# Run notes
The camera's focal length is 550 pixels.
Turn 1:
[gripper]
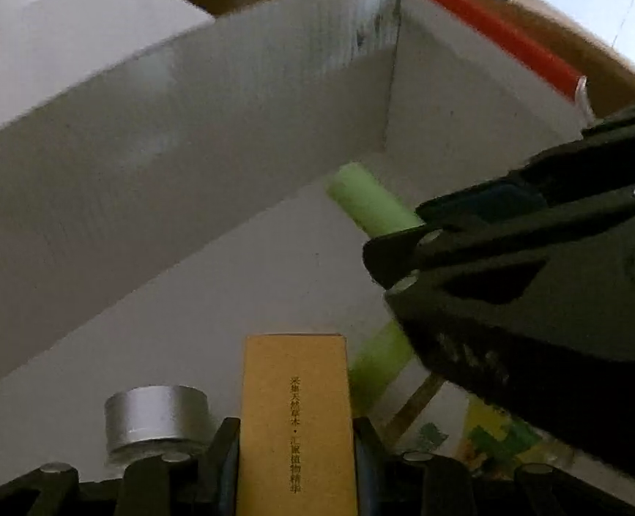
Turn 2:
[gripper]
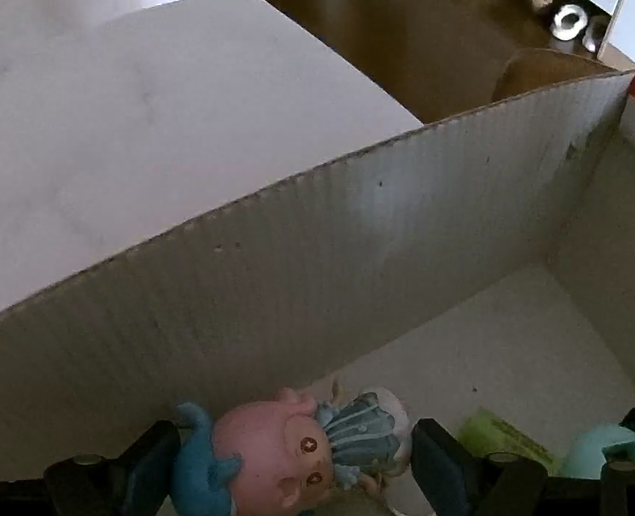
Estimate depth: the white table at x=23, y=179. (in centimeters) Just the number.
26.9
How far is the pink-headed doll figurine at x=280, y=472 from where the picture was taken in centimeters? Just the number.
11.1
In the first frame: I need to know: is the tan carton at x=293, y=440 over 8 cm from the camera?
Yep.
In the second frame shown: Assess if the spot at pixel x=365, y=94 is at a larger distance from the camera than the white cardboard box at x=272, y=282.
Yep.
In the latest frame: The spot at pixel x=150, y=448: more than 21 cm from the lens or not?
Nope.
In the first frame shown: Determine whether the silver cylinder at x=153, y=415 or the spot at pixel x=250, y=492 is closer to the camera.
spot at pixel x=250, y=492
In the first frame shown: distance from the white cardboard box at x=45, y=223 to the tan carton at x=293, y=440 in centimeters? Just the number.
11.7
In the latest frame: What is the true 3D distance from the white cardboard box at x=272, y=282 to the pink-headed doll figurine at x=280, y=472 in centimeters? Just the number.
5.4
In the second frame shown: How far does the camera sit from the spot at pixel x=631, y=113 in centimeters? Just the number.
16.3
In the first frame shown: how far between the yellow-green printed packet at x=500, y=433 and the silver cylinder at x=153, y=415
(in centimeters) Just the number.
11.4
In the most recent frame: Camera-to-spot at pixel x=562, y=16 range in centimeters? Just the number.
163.6
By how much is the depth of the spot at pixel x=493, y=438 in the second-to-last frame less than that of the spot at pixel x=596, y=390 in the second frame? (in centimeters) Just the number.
3.6
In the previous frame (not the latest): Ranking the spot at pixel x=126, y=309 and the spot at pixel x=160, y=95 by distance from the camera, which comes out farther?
spot at pixel x=126, y=309
